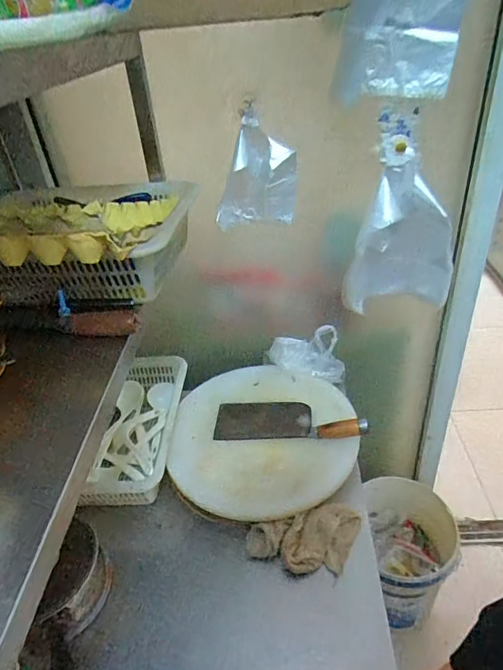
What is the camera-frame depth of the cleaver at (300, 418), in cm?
89.8
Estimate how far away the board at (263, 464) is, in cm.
89.8
